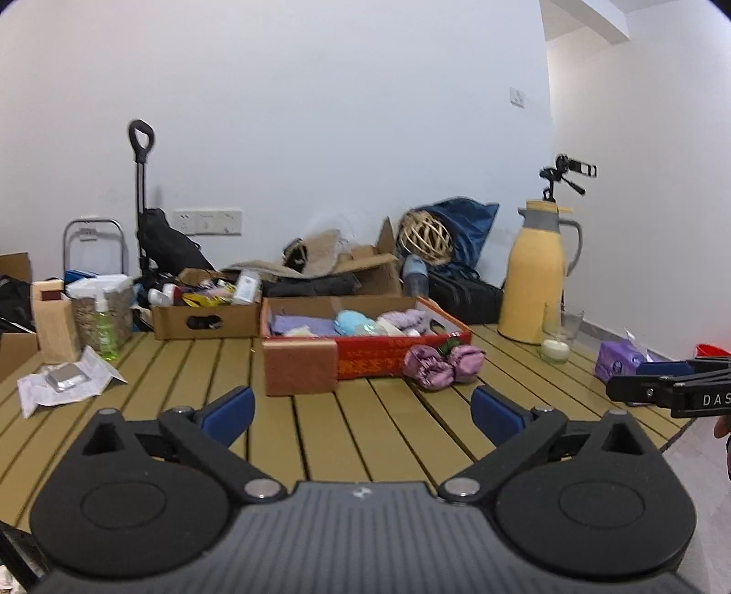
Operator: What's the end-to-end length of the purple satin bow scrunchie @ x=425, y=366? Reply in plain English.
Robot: Approximately 7.8 centimetres.
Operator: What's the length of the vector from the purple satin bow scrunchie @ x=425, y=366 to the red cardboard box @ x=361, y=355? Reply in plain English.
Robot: Close to 9.1 centimetres.
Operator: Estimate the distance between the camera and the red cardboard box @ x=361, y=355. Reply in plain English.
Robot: 48.2 centimetres or so.
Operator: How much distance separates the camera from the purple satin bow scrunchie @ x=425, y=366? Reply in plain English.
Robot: Around 47.0 centimetres.
